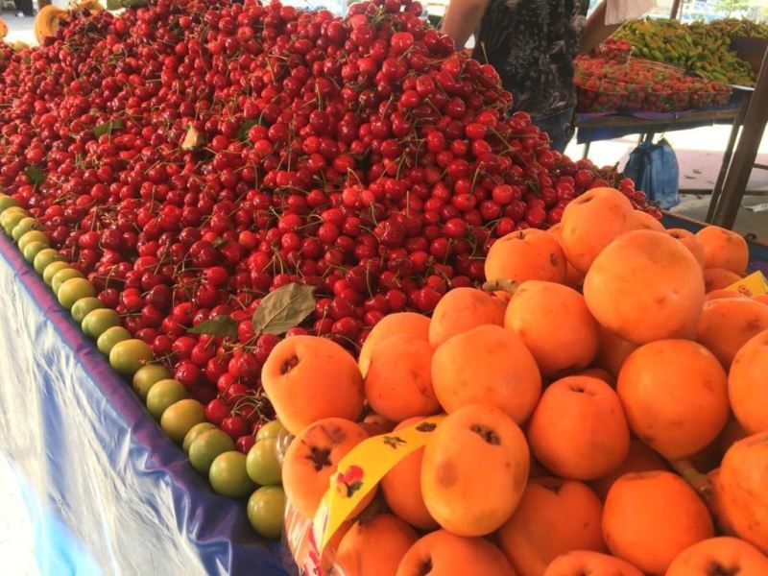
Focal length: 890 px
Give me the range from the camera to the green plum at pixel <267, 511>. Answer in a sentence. From the lens, the green plum at pixel <267, 511> is about 50.1 cm away.
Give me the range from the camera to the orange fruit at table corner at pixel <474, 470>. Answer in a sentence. From the lens, the orange fruit at table corner at pixel <474, 470> is about 35.0 cm away.
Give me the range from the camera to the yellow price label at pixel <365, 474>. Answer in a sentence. From the lens, the yellow price label at pixel <365, 474> is about 36.2 cm away.
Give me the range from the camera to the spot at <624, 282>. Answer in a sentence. From the lens, the spot at <624, 282> is about 37.6 cm away.
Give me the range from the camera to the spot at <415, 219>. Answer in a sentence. From the lens, the spot at <415, 219> is about 64.6 cm away.
